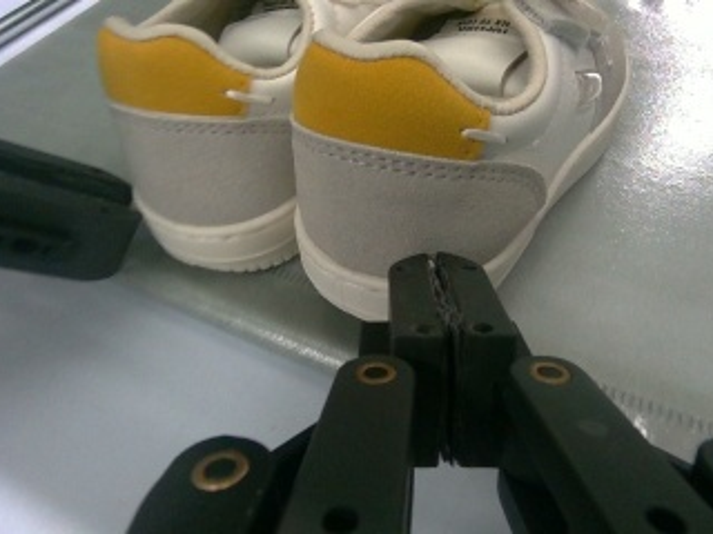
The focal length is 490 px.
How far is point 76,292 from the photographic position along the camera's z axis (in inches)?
6.52

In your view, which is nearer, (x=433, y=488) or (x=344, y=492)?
(x=344, y=492)

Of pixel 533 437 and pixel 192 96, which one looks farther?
pixel 192 96

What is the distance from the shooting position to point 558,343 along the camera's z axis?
0.425 feet

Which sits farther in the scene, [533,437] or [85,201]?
[85,201]

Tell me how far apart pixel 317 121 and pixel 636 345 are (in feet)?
0.34

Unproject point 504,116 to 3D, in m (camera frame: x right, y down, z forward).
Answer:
(0.026, -0.026, 0.082)

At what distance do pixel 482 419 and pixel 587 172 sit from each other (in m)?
0.12

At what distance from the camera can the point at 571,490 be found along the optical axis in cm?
5.0

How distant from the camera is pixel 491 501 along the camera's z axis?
11.2cm

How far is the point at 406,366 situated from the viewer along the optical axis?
0.07 metres

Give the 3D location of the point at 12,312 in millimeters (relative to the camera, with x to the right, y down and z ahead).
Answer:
(-111, 15, 164)

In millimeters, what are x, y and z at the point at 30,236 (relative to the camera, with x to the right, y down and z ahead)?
(-86, -8, 133)

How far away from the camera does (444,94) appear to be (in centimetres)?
7.9

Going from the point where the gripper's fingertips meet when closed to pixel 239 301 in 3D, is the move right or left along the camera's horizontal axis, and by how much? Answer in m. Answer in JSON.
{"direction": "left", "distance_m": 0.052}

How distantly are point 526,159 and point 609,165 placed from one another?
0.09 metres

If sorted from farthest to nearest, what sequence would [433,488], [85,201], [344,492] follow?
[85,201]
[433,488]
[344,492]

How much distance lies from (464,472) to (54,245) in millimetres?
124

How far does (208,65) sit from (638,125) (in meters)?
0.15

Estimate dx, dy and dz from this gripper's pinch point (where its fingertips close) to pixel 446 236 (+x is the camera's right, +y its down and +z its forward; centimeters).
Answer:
(0.1, -1.2, -1.5)

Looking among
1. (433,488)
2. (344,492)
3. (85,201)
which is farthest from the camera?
(85,201)

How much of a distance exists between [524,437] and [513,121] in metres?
0.05

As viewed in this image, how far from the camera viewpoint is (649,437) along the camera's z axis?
0.11 meters

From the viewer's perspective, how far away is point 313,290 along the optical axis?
5.87 inches

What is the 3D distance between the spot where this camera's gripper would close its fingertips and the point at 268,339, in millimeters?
54

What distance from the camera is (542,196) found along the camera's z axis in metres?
0.10

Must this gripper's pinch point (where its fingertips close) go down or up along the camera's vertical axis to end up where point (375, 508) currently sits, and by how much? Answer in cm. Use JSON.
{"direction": "down", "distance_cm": 1.7}
